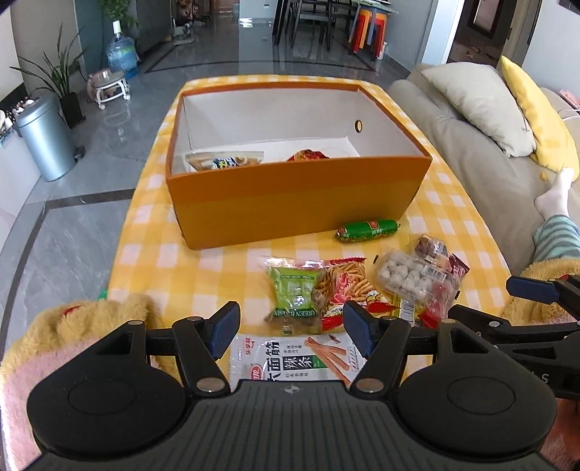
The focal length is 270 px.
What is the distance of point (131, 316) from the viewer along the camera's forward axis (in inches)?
8.22

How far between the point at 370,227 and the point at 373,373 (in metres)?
0.282

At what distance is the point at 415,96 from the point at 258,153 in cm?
76.3

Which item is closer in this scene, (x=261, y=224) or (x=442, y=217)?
(x=261, y=224)

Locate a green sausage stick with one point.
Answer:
[368, 230]

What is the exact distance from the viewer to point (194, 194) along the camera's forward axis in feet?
0.794

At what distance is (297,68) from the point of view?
189.7 centimetres

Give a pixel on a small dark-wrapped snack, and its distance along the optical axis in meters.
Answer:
[430, 248], 0.300 meters

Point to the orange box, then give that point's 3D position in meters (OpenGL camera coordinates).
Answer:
(297, 196), at (0.006, 0.048, -0.280)

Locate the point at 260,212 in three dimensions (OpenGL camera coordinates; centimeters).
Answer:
(-3.4, 3.2, -28.6)

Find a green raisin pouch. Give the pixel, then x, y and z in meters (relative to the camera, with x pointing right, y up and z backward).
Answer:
(292,290), at (0.000, -0.045, -0.252)

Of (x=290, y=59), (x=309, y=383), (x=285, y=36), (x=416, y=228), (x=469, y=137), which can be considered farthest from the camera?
(x=285, y=36)

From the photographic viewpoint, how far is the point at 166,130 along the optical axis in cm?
46.1

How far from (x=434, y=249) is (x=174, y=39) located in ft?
12.800

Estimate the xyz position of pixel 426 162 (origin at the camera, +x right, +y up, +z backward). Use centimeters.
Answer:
(15.9, 9.5, -28.4)

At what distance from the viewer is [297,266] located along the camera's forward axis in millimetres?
270

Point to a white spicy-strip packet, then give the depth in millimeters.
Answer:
(294,362), 239 millimeters

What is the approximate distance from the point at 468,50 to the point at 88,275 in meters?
4.035

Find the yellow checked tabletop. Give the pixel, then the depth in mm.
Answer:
[203, 268], 300 mm

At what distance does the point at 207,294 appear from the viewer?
0.926 ft

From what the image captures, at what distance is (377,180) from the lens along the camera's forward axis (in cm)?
29.1

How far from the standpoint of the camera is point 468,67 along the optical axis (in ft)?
2.088

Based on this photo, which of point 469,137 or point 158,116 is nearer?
point 469,137
